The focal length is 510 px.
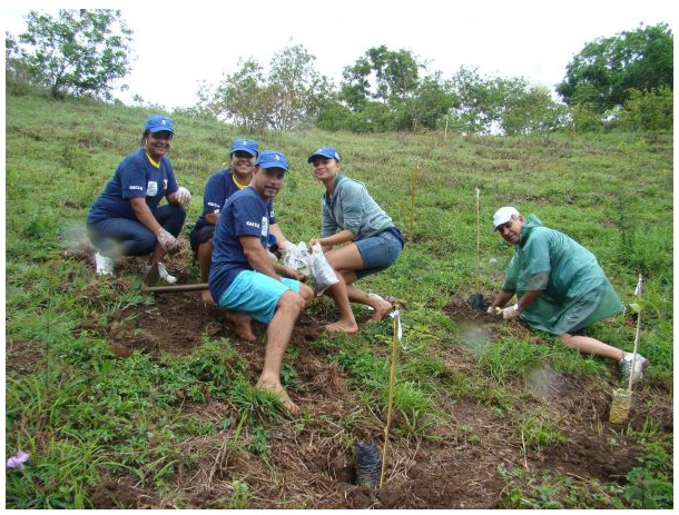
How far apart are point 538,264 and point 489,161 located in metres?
8.91

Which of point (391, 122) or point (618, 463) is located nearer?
point (618, 463)

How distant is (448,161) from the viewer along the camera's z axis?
12.3 m

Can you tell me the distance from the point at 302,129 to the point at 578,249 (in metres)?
13.4

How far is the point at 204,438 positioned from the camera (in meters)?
2.53

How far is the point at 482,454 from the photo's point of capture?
2.84 m

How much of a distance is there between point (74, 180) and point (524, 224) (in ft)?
19.2

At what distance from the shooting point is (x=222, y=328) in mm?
3662

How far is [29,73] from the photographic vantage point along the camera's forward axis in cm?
1452

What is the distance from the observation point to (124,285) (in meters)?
4.03

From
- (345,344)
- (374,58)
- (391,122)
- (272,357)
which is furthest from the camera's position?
(374,58)

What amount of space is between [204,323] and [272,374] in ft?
3.22

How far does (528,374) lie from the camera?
3764 millimetres

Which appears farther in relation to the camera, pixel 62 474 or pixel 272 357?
pixel 272 357

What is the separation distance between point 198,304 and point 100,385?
56.4 inches

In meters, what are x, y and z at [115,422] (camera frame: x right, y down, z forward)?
(-1.09, 0.80, 2.49)

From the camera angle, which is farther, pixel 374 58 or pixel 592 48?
pixel 374 58

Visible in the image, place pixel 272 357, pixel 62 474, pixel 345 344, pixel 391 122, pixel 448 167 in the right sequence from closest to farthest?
1. pixel 62 474
2. pixel 272 357
3. pixel 345 344
4. pixel 448 167
5. pixel 391 122

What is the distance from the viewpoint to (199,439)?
252 cm

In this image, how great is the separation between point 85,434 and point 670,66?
27.0 meters

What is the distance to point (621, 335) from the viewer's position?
14.8ft

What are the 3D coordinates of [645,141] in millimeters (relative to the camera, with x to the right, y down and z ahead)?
(7957, -3015, 13359)

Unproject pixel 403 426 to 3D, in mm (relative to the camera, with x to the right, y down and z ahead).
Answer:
(368, 973, 2949)
